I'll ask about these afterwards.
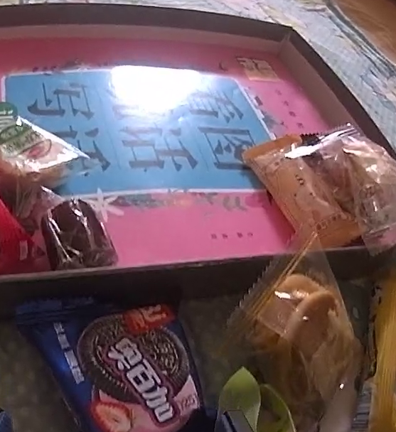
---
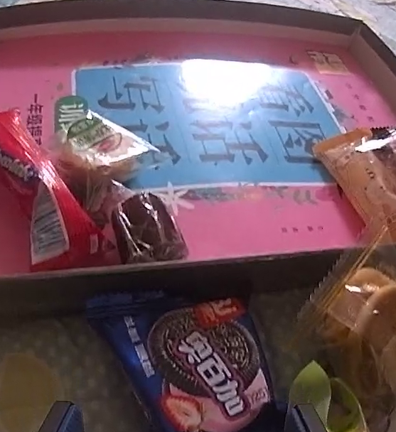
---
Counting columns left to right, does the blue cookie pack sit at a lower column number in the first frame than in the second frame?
Yes.
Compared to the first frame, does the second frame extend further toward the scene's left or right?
Left.
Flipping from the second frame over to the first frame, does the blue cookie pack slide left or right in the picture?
Left.
